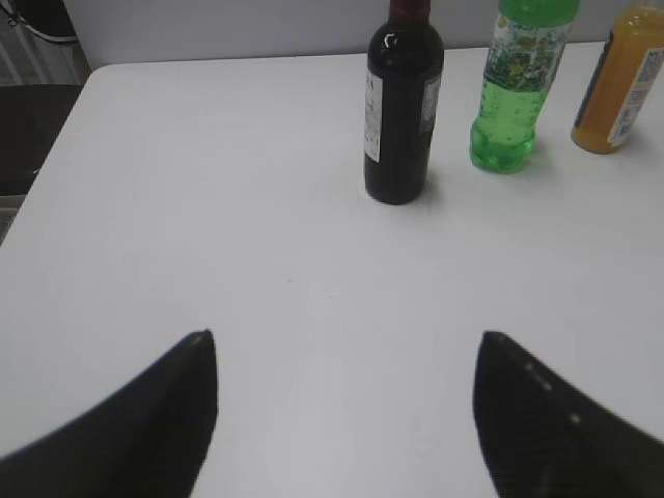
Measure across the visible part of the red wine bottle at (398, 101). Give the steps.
True span ≈ 5.6 cm
Edges: (365, 100), (437, 104)
Apparent span = √((437 - 365)² + (104 - 100)²) = 72 px
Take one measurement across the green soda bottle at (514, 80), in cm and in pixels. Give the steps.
True span ≈ 5.7 cm
Edges: (484, 74), (549, 89)
Apparent span = √((549 - 484)² + (89 - 74)²) = 67 px
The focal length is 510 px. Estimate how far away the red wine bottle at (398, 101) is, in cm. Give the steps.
Distance from the camera = focal length · true span / apparent span = 510 · 5.6 / 72 = 39.7 cm
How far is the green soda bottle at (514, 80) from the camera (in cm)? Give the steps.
Distance from the camera = focal length · true span / apparent span = 510 · 5.7 / 67 = 43.4 cm
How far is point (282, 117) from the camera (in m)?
0.563
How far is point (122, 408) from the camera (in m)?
0.084
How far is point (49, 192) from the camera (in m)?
0.478
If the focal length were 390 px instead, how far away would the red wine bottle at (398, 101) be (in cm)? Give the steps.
Distance from the camera = focal length · true span / apparent span = 390 · 5.6 / 72 = 30.3 cm
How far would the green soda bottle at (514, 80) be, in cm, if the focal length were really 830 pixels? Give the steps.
Distance from the camera = focal length · true span / apparent span = 830 · 5.7 / 67 = 70.6 cm
